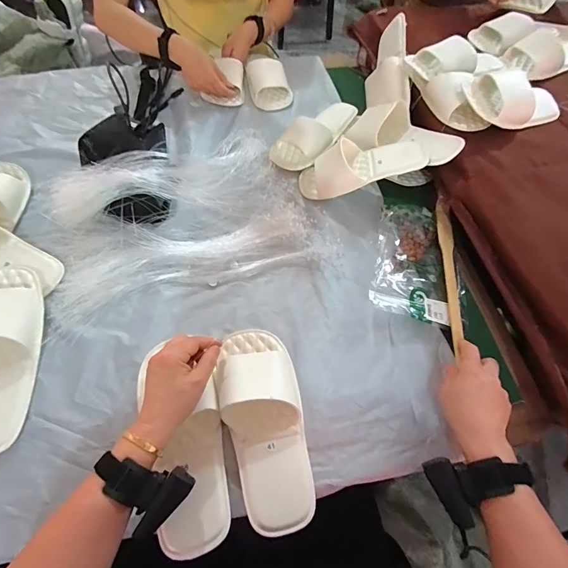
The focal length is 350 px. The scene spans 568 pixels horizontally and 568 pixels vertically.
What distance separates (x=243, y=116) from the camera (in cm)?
79.3

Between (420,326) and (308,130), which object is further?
(308,130)

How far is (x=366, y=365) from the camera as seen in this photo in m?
0.52

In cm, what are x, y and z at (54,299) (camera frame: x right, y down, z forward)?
(-36.0, 2.4, 56.0)

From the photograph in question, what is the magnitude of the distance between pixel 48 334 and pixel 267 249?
0.36 meters

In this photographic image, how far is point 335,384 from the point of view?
50.6 cm

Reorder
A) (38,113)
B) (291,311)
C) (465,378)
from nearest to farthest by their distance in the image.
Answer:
(465,378) < (291,311) < (38,113)

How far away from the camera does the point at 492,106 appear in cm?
61.8

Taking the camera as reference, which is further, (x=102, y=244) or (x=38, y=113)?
(x=38, y=113)

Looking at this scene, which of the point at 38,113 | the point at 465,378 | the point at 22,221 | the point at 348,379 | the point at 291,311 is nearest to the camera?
the point at 465,378

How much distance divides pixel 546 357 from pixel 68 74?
1129 millimetres

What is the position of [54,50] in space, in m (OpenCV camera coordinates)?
(-0.653, -0.666, 1.015)

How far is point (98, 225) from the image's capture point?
601mm

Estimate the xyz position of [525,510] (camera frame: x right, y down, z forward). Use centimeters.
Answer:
(24.2, 22.6, 34.9)

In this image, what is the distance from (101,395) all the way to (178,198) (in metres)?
0.34

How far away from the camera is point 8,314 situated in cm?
50.4

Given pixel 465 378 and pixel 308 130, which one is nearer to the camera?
pixel 465 378

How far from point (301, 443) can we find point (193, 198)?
17.45 inches

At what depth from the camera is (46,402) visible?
0.48 m

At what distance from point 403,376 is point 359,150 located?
0.42 m

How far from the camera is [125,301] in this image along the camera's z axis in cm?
56.2

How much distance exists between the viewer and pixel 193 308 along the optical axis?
0.56 metres

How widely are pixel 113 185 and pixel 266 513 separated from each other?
21.05 inches
